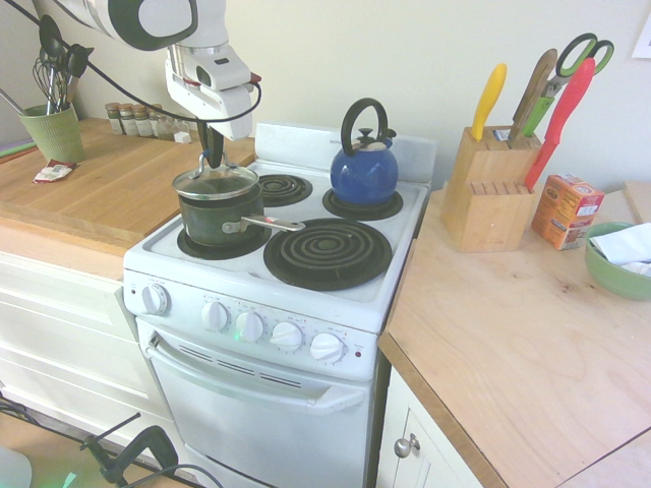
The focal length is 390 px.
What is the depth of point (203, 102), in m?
0.609
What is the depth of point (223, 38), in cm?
55.6
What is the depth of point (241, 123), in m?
0.584
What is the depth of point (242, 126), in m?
0.588
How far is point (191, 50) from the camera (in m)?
0.543
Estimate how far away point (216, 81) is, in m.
0.537
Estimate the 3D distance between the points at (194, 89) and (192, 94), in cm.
0.9
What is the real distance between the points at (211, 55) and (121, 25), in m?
0.126
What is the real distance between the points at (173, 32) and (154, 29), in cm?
2.4
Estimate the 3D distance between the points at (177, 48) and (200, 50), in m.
0.033
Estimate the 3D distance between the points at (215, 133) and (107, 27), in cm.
21.6
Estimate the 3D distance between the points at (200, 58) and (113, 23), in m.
0.119
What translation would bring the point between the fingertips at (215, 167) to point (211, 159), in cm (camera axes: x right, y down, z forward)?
0.0, -0.9, -2.7
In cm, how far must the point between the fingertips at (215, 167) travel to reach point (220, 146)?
4.9
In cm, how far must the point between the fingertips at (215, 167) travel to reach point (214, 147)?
5.2
